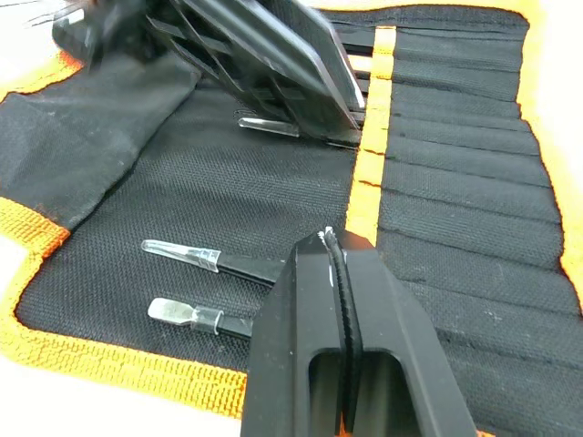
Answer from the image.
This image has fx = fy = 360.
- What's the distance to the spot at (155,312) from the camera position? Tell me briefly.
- It's roughly 96 mm from the lens.
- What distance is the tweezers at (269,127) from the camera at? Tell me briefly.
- 142 mm.
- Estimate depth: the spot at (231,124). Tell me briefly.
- 146 mm, roughly.
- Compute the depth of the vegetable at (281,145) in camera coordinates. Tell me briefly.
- The camera can't see the vegetable from here.
